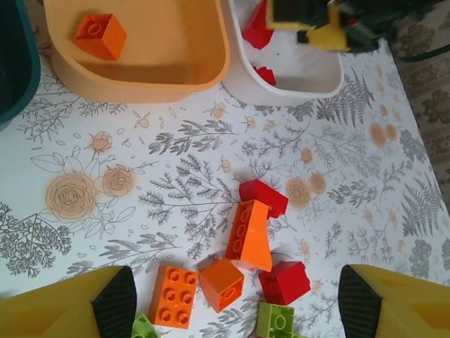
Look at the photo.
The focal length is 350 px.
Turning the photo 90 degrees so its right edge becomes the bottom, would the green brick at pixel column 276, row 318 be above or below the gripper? Below
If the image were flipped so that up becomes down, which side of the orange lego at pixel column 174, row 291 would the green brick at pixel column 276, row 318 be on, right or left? Right
